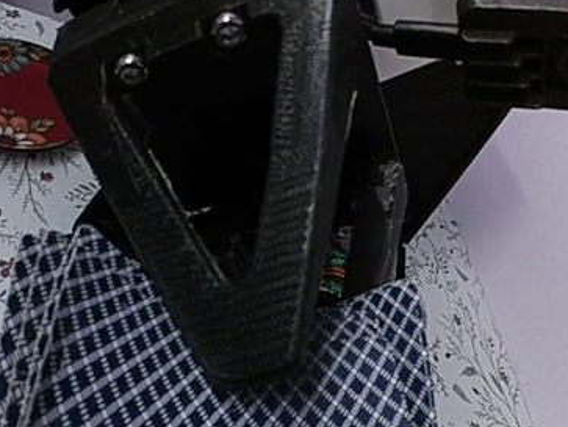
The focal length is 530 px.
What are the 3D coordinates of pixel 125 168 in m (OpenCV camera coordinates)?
(-0.029, -0.009, 0.096)

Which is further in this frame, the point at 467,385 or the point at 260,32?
the point at 467,385

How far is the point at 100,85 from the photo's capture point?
10.2 centimetres

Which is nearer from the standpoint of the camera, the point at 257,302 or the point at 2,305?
the point at 257,302

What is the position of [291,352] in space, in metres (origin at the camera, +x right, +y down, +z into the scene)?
(0.001, 0.021, 0.079)

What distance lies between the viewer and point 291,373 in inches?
3.12

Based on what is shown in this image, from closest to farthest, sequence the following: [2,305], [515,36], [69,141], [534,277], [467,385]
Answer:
1. [515,36]
2. [2,305]
3. [69,141]
4. [467,385]
5. [534,277]

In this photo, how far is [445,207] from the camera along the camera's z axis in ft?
2.561

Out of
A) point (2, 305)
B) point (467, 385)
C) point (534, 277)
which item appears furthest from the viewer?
point (534, 277)

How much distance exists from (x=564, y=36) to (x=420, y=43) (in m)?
0.035

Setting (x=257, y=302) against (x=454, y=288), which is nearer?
(x=257, y=302)

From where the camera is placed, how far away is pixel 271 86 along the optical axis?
106mm

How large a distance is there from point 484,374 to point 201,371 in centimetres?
56.0

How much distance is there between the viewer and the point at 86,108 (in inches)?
3.99

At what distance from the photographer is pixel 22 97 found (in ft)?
1.466

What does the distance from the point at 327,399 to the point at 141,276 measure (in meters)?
0.039

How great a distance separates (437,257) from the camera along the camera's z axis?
0.670 meters

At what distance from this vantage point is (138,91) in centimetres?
10.5

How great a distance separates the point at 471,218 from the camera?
2.436ft

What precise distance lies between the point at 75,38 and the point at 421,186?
49.5 cm

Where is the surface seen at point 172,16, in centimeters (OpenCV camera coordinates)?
(-2.2, -4.0, 10.1)

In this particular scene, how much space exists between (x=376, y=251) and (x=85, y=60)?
0.248 feet

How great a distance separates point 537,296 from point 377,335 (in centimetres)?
60.2
